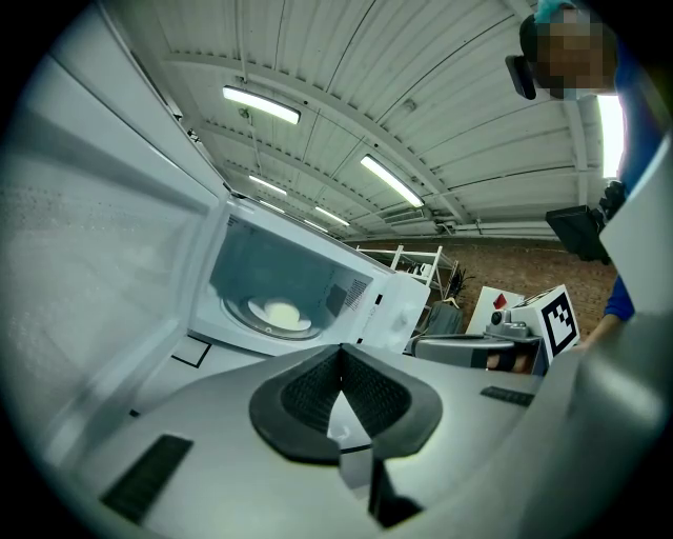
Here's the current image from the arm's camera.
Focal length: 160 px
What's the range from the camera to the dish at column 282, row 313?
12.1 in.

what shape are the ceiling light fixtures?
Long, narrow strips

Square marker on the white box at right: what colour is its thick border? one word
Black

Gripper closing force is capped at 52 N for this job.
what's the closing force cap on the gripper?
The closing force is capped at 52 N.

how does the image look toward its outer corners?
The corners go black, with a rounded fisheye-style vignette.

